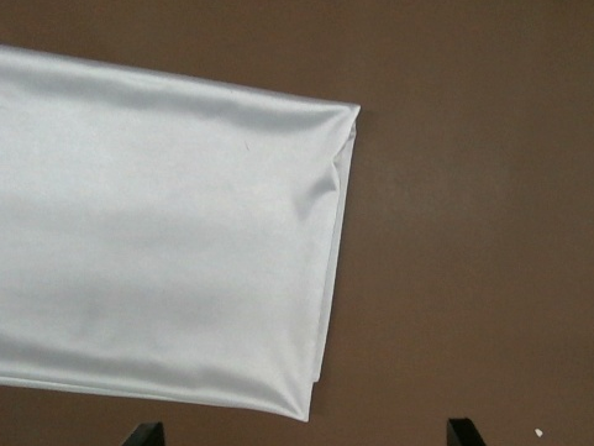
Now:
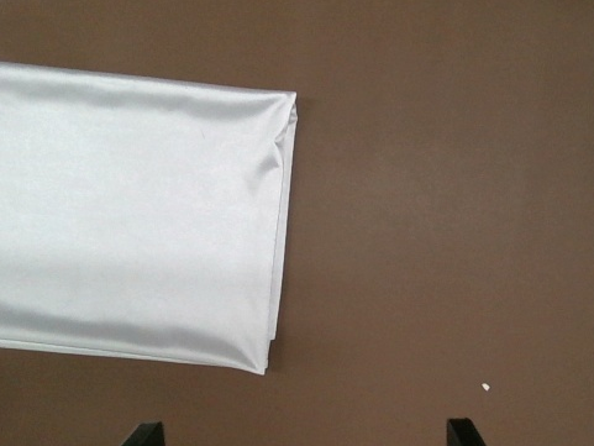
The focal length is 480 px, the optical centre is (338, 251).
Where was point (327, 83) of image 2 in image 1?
[391, 95]
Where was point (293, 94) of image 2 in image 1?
[356, 107]
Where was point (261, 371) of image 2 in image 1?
[304, 417]
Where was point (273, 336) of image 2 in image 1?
[317, 378]
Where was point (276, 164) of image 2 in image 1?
[332, 187]
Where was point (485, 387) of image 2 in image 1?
[538, 433]
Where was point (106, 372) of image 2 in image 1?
[124, 414]
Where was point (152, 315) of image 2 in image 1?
[180, 352]
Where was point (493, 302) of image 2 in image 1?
[554, 344]
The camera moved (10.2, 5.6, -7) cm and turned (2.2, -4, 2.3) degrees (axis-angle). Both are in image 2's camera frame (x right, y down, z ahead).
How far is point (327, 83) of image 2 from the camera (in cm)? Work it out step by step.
Match in image 1: (391, 95)
Lens distortion: small
Without the rotation = (391, 95) rotated by (-2.2, 4, -2.3) degrees = (418, 111)
Shift in x = 418 - 327 = 91 px
Pixels from centre = 418 - 338 = 80 px
Depth = (focal length * move right - pixels from centre * move ahead) / shift = (480 * 10.2 - 80 * (-7)) / 91 = (4896 - (-560)) / 91 = 5456 / 91 = 60.0 cm
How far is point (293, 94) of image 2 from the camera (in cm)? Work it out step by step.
Match in image 1: (356, 107)
Lens distortion: small
Without the rotation = (356, 107) rotated by (-2.2, 4, -2.3) degrees = (384, 125)
Shift in x = 384 - 293 = 91 px
Pixels from centre = 384 - 338 = 46 px
Depth = (focal length * move right - pixels from centre * move ahead) / shift = (480 * 10.2 - 46 * (-7)) / 91 = (4896 - (-322)) / 91 = 5218 / 91 = 57.3 cm
